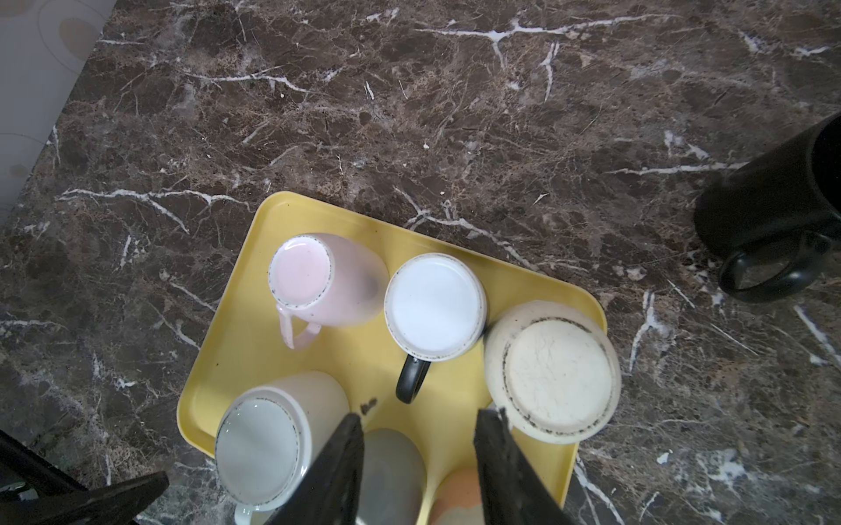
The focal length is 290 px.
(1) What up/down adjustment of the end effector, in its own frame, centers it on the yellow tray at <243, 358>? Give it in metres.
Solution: Move the gripper 0.148 m down.
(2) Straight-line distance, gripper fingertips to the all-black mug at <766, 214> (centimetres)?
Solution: approx 29.1 cm
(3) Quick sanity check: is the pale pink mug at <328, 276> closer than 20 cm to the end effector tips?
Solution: Yep.
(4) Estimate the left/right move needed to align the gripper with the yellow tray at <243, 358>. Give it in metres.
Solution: 0.191 m to the left.
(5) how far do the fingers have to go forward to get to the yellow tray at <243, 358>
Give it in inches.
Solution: 7.2 in more.
